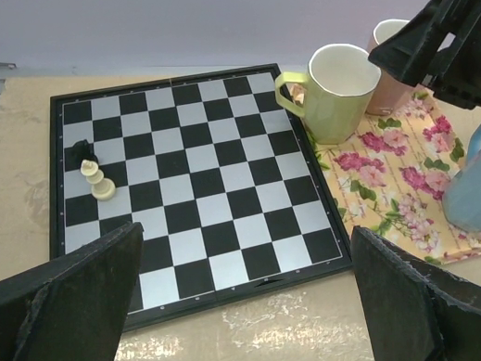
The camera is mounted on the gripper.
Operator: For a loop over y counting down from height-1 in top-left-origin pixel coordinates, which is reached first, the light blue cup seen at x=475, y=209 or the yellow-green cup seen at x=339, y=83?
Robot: the light blue cup
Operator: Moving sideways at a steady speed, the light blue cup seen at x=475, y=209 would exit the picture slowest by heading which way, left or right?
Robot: left
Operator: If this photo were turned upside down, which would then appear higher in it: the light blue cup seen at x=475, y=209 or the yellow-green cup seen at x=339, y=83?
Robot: the light blue cup
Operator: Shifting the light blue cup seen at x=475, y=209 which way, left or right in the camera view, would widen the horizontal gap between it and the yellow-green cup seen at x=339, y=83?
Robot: right
